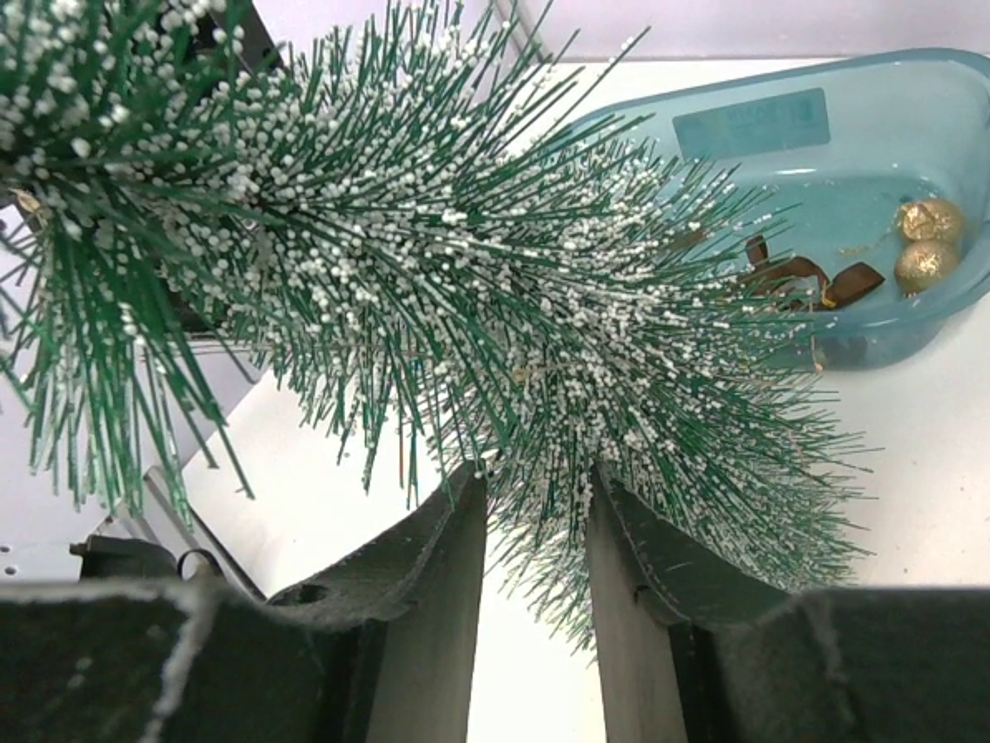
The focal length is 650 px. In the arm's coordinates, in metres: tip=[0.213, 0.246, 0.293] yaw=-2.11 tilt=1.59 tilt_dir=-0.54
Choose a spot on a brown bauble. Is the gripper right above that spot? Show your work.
Brown bauble: at (926, 264)
Where the gripper would land: (532, 476)
Error right in the picture ≈ 0.164 m
Error up in the picture ≈ 0.254 m
Picture right, in the arm's axes = (cos(yaw), sin(yaw)) = (cos(-2.11), sin(-2.11)) = (-0.513, -0.858)
Picture up, in the arm's axes = (-sin(yaw), cos(yaw)) = (0.858, -0.513)
Move = error right * picture right + error up * picture up = 0.164 * (-0.513, -0.858) + 0.254 * (0.858, -0.513) = (0.134, -0.271) m
Goal = tip + move = (0.213, 0.246) + (0.134, -0.271) = (0.347, -0.025) m
Distance to move = sqrt(0.134^2 + (-0.271)^2) = 0.302 m
Lined up (within 0.02 m)? 0.302 >= 0.02, so no
